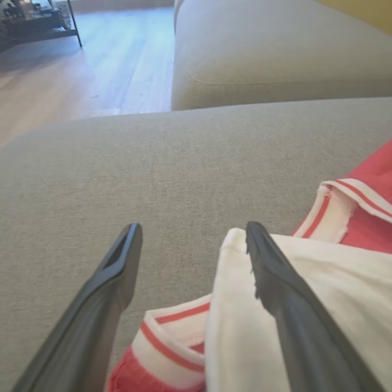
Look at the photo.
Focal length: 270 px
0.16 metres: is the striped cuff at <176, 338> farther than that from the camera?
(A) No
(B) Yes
(A)
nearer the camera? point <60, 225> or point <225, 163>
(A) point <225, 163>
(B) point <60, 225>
(B)
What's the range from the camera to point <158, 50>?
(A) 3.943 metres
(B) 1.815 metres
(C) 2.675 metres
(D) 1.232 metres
(B)
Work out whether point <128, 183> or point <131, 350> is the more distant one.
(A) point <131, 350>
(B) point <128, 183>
(B)
